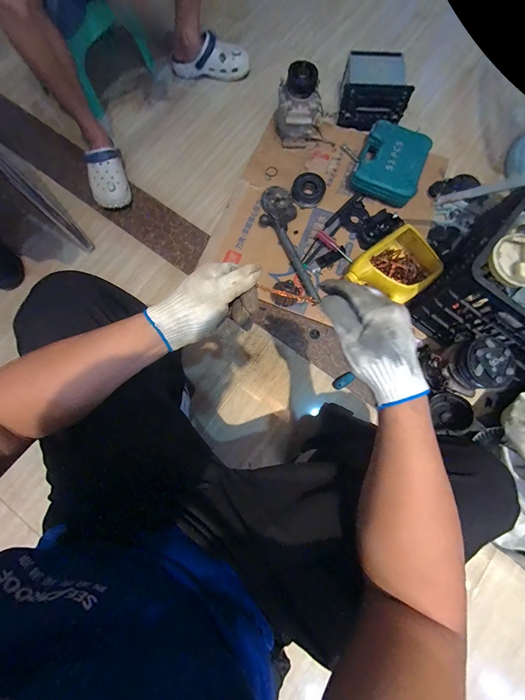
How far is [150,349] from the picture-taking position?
31.7 centimetres

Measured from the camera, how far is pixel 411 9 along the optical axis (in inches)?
46.57

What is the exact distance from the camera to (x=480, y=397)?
79.5cm

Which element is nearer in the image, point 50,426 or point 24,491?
point 50,426

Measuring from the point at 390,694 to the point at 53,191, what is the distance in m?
1.233

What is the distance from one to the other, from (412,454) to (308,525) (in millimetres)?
184

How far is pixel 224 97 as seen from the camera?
1.029m

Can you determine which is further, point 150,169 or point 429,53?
point 429,53

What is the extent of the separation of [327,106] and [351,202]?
17.72 inches

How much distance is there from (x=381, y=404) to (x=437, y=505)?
0.105 m

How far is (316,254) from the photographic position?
2.783 feet

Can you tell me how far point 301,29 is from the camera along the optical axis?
1.120m

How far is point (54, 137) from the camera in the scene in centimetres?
86.0

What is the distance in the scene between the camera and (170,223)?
88.9 centimetres

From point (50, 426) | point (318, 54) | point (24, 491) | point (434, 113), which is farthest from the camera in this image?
point (318, 54)

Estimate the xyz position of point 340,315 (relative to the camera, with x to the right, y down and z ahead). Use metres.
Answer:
(0.083, -0.037, 0.291)

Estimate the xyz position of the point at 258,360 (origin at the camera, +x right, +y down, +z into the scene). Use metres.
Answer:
(-0.012, 0.029, 0.798)

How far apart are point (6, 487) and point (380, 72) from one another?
1675 millimetres

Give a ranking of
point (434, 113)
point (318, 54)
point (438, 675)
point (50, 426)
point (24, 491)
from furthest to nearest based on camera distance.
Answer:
1. point (318, 54)
2. point (434, 113)
3. point (24, 491)
4. point (50, 426)
5. point (438, 675)

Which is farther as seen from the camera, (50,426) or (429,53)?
(429,53)

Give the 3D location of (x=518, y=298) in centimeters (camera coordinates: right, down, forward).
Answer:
(64.2, -12.9, 68.1)

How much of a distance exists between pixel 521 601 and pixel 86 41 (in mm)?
2059

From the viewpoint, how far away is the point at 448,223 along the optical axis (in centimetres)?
88.3
